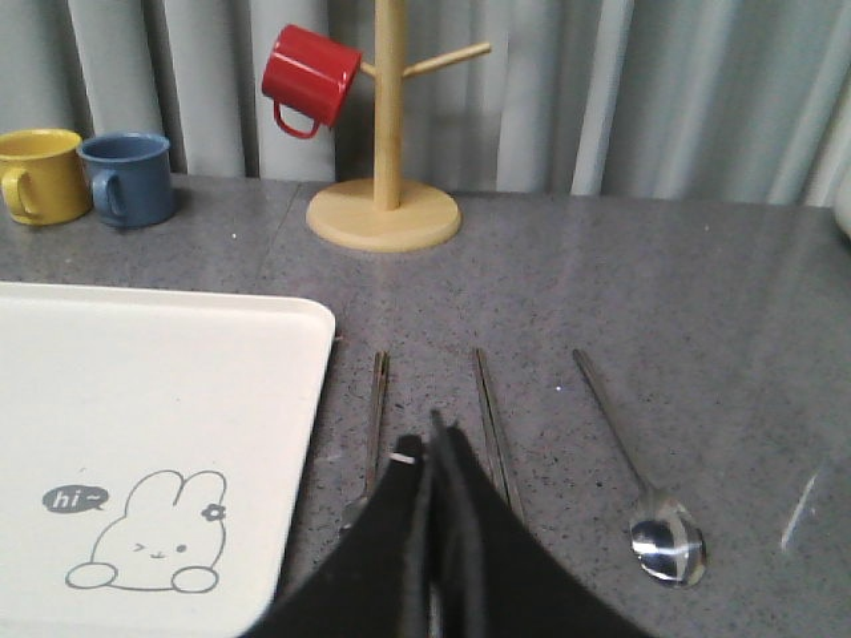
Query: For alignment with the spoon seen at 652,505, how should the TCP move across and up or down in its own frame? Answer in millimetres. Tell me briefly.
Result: Go 119mm right and 153mm down.
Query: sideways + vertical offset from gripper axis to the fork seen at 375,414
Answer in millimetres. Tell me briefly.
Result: You'd move 33mm left and 133mm down.
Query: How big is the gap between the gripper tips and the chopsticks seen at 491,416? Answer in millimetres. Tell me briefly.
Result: Something like 290mm.
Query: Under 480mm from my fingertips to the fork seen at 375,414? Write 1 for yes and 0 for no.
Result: 1
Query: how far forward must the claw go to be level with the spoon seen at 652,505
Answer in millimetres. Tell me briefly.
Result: Looks like 194mm.
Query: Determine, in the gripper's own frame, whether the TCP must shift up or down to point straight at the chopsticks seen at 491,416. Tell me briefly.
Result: It's down in the gripper's frame.
